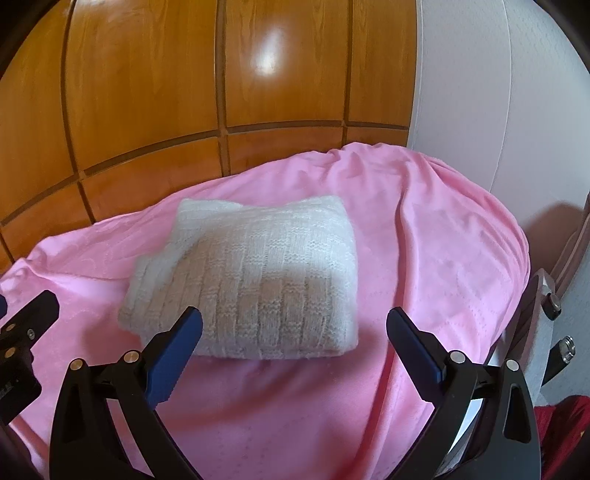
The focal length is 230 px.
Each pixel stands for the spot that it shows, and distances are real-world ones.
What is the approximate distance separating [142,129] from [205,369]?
49.1 cm

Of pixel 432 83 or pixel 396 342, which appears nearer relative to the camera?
pixel 396 342

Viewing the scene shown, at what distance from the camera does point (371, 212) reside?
422mm

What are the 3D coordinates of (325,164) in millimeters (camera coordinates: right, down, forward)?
(82, -208, 560)

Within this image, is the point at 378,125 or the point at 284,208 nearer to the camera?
the point at 284,208

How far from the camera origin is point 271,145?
0.560 metres

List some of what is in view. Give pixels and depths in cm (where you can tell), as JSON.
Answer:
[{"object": "folded garment", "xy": [258, 273], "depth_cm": 21.0}, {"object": "white wall", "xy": [498, 91]}, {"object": "blanket", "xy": [423, 240], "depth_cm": 35.0}]

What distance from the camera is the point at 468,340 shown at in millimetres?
203

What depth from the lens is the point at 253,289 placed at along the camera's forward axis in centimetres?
19.8

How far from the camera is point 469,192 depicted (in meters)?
0.485

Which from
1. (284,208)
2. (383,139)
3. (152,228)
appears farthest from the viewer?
(383,139)

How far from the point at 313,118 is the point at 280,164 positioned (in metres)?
0.187

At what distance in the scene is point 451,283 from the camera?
0.893 feet

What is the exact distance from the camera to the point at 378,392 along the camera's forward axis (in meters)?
0.165

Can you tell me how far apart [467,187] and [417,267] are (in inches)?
16.50

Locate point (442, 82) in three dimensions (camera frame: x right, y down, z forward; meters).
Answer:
(0.552, -0.605, 0.539)

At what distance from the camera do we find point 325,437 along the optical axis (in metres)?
0.133

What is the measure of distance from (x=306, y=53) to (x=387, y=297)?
0.604 meters
